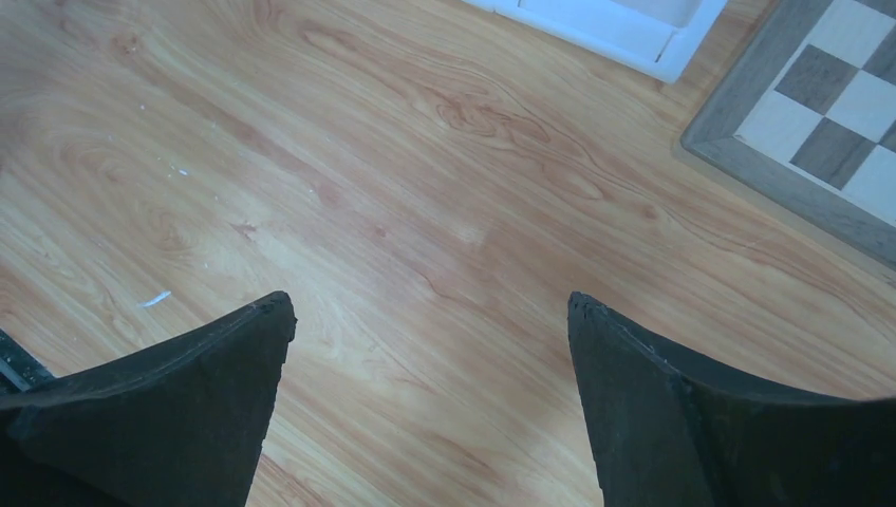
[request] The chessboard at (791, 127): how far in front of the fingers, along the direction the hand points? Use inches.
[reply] Roughly 5.4 inches ahead of the tips.
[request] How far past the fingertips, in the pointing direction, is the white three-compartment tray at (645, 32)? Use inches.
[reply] Approximately 7.1 inches.
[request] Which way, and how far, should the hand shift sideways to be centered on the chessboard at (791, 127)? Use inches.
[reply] Something like 8.0 inches to the right.
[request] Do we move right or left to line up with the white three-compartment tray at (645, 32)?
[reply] Right!
